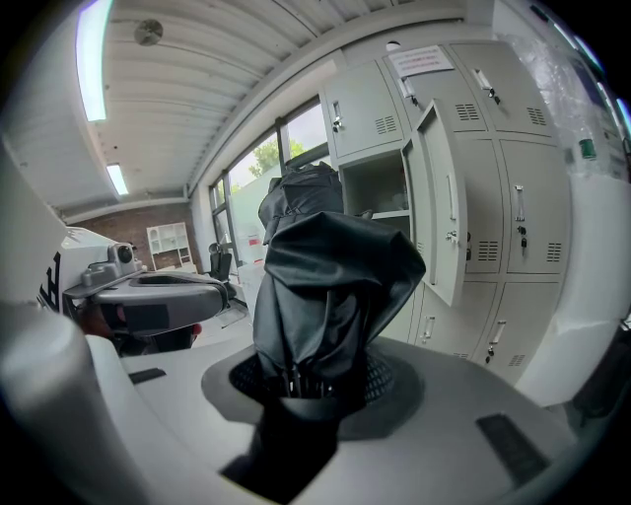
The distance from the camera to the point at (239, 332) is 1.65 meters.
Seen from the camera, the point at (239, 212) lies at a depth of 2.51 meters.
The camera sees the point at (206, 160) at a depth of 2.08 meters.
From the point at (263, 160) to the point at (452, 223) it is 2.34 meters.
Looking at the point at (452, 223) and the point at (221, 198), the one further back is the point at (221, 198).
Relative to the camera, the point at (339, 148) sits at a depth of 0.52 meters.
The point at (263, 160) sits 1.89 meters from the camera.
